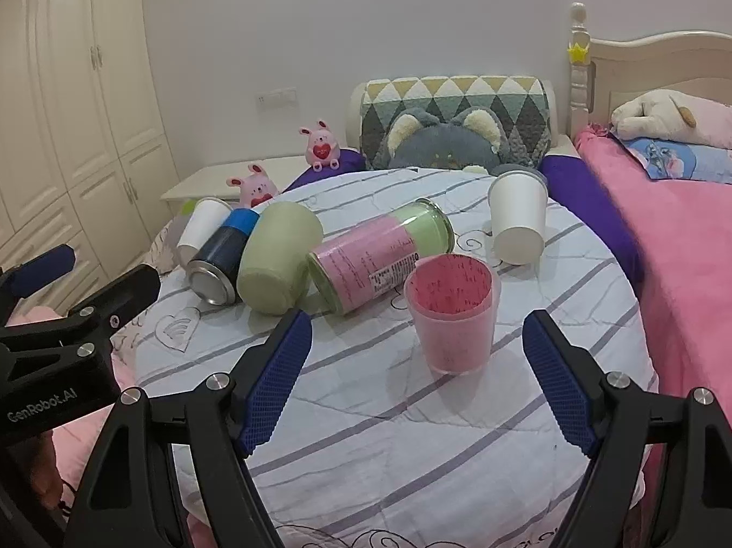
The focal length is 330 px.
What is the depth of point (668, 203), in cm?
66.1
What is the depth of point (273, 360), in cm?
8.2
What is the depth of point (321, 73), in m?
1.258
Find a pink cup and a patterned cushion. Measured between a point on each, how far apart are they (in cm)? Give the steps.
Pink cup: pixel (453, 292), depth ≈ 25.1 cm
Patterned cushion: pixel (516, 100), depth ≈ 101.8 cm
Difference in the image plane ≈ 56.2 cm
Depth difference = 101.8 - 25.1 = 76.7 cm
Distance = sqrt(difference in the image plane^2 + depth difference^2) = sqrt(56.2^2 + 76.7^2) = 95.1 cm
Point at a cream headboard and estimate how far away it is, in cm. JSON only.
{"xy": [645, 58], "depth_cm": 90.9}
